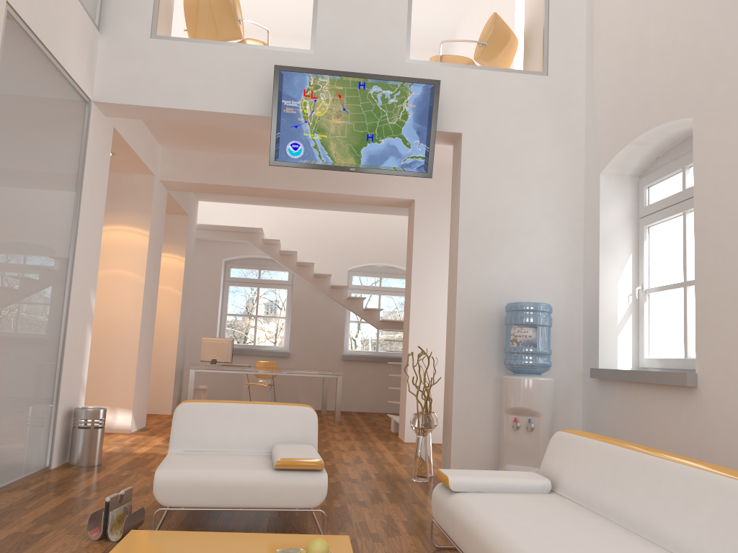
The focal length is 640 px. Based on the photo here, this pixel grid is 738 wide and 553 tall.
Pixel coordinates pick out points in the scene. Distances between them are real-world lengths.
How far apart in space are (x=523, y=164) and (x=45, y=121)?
3821 mm

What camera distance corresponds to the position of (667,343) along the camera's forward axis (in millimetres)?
5256

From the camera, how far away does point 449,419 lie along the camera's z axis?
5.42 meters

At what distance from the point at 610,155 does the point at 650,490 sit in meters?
3.38

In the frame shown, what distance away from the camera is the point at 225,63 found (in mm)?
5487

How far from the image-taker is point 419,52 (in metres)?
5.70

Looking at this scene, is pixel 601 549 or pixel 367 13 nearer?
pixel 601 549

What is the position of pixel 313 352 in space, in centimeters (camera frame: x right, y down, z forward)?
(-100, 138, 1160)

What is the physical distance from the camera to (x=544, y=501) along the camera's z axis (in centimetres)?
299

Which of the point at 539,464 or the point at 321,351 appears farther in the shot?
the point at 321,351

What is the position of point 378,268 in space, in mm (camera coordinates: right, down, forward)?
(173, -159, 12256)

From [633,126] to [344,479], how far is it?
11.7 ft

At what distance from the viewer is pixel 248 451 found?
3954 millimetres

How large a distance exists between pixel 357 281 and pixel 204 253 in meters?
3.64

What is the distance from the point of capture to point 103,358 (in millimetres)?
7254

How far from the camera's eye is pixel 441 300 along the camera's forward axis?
26.0 feet

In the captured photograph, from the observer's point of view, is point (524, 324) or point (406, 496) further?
point (524, 324)

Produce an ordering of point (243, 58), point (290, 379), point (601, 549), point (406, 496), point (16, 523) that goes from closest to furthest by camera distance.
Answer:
1. point (601, 549)
2. point (16, 523)
3. point (406, 496)
4. point (243, 58)
5. point (290, 379)

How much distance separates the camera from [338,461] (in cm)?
605

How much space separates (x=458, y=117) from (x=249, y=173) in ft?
10.4

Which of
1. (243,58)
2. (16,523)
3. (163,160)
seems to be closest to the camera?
(16,523)

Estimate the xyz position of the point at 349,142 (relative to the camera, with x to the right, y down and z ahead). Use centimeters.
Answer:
(-17, -113, 539)

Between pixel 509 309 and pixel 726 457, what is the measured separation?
1959 millimetres
